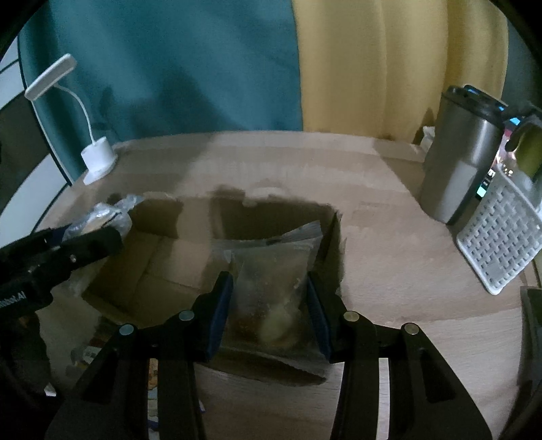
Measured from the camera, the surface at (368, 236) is 8 inches away.
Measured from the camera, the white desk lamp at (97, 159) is 15 inches away.
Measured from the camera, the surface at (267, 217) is 7 inches away.
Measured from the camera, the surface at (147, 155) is 16 inches away.
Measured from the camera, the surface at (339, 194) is 10 inches away.
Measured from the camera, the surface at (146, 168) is 15 inches away.
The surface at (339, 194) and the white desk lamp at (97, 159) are 21 inches apart.
